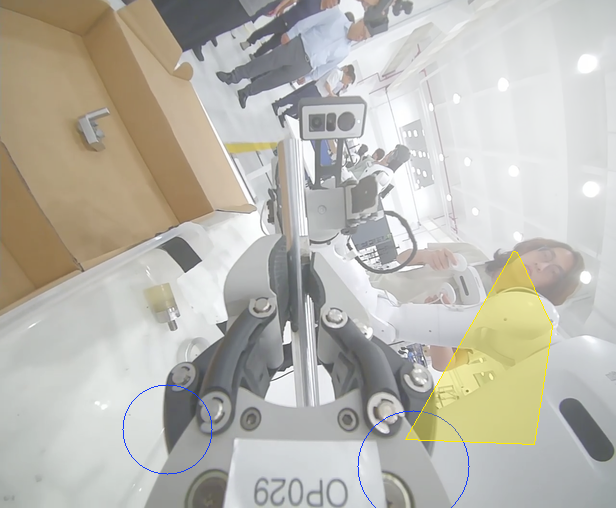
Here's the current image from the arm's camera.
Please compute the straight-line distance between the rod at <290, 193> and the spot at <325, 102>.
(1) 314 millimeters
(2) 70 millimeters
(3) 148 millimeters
(3)

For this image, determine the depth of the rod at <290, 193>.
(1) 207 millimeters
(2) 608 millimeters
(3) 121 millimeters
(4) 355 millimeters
(3)

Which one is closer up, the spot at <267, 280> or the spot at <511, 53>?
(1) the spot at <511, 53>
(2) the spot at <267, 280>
(2)

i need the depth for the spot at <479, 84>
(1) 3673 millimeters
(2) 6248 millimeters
(1)

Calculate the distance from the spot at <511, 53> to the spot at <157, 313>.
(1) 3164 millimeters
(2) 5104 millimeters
(2)

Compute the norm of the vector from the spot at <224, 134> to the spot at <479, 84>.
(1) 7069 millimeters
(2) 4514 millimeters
(2)

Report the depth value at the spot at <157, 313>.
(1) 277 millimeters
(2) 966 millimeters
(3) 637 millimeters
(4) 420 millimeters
(1)

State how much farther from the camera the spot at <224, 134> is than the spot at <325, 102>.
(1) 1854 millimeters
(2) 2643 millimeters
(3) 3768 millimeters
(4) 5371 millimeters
(1)

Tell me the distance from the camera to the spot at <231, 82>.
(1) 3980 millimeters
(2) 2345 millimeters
(2)

